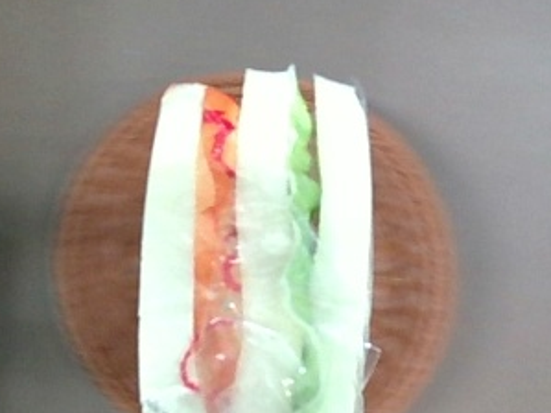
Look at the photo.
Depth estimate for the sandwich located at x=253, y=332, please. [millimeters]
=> Looks like 135 mm.
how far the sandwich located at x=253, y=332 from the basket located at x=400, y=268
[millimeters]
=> 415 mm
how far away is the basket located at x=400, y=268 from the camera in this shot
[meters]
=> It's roughly 0.537 m from the lens.
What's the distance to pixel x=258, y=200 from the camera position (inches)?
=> That's 5.8 in.
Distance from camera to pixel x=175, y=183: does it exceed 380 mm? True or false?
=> false
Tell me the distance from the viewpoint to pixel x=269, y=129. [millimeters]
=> It's roughly 160 mm from the lens.
